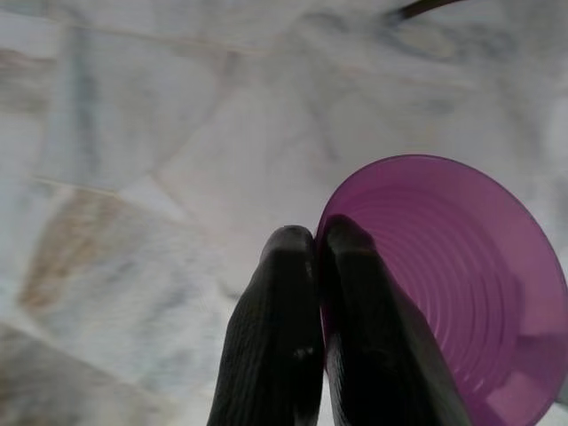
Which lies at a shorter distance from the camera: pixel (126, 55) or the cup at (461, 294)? Should be the cup at (461, 294).
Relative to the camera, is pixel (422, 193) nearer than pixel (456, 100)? Yep
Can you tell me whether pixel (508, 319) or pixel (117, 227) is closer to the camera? Closer: pixel (508, 319)
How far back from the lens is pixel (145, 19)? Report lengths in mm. Close to 793 millimetres.
